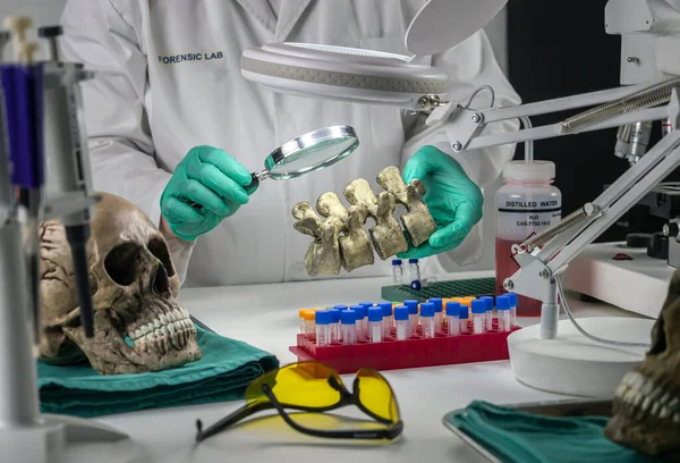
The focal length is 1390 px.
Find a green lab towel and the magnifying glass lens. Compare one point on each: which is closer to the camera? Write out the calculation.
Green lab towel: at (155, 386), depth ≈ 132.7 cm
Magnifying glass lens: at (313, 157), depth ≈ 153.0 cm
Compare the depths: 132.7 < 153.0
Closer to the camera: green lab towel
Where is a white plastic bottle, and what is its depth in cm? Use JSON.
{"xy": [524, 217], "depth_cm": 161.1}
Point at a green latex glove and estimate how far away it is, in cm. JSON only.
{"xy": [443, 200], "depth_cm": 174.1}
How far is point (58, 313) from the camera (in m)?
1.39
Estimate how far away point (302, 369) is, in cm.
130.2
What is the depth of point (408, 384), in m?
1.39
